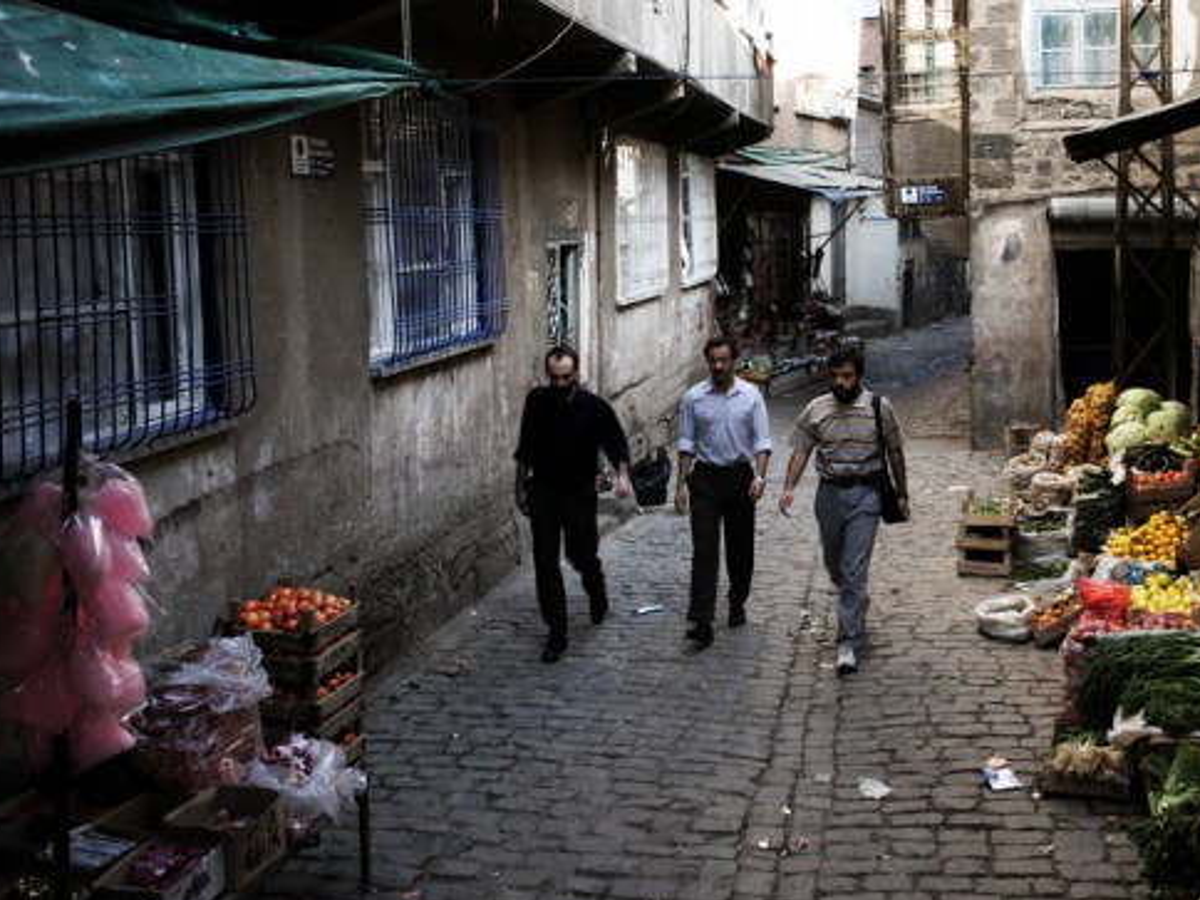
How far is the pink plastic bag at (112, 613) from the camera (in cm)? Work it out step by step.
Endpoints: (84, 609), (149, 610)
True size ~ 18.9 cm
Size in pixels = sqrt((149 - 84)**2 + (610 - 609)**2) = 65 px
Focal length ~ 1550 px
Distance = focal length * true size / size in pixels = 1550 * 18.9 / 65 = 450.7 cm
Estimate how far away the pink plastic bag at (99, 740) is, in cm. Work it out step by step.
Endpoints: (71, 758), (133, 732)
True size ~ 19.9 cm
Size in pixels = sqrt((133 - 71)**2 + (758 - 732)**2) = 67 px
Distance = focal length * true size / size in pixels = 1550 * 19.9 / 67 = 460.4 cm
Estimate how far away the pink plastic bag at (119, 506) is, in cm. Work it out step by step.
Endpoints: (119, 466), (119, 534)
True size ~ 20.4 cm
Size in pixels = 534 - 466 = 68 px
Distance = focal length * true size / size in pixels = 1550 * 20.4 / 68 = 465.0 cm
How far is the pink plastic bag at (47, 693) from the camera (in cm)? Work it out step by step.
Endpoints: (50, 661), (49, 734)
True size ~ 21.0 cm
Size in pixels = sqrt((50 - 49)**2 + (734 - 661)**2) = 73 px
Distance = focal length * true size / size in pixels = 1550 * 21.0 / 73 = 445.9 cm
